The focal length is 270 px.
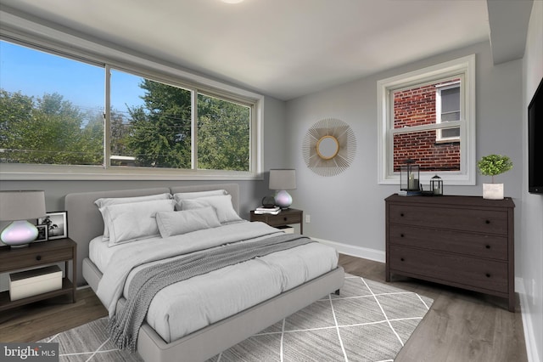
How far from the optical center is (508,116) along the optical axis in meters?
2.80

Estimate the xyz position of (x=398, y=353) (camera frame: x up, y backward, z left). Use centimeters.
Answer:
(-114, -181, -83)

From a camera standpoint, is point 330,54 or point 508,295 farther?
point 330,54

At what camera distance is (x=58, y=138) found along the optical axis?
272 centimetres

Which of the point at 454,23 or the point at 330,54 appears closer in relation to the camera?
the point at 454,23

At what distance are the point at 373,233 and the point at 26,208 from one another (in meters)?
3.79

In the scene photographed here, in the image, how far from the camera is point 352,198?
407cm

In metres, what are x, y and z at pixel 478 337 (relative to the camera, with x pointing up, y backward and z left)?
(-1.13, -1.99, -1.50)

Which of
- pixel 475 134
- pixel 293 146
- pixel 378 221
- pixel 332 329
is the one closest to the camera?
pixel 332 329

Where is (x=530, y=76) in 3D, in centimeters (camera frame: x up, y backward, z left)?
(79, -207, -196)

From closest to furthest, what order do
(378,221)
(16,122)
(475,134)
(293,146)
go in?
(16,122) → (475,134) → (378,221) → (293,146)

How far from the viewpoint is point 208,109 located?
156 inches

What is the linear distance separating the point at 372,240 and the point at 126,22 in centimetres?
383

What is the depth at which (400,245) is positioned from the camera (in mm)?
2984

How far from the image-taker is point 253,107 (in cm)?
457

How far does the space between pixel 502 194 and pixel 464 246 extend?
60 cm

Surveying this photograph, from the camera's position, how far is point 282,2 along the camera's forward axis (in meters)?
2.28

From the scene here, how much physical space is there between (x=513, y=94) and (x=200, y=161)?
3671 millimetres

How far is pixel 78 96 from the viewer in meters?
2.84

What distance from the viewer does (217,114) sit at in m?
4.10

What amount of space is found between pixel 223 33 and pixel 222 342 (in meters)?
2.68

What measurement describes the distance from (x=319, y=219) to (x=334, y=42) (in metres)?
2.63

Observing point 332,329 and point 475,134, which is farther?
point 475,134
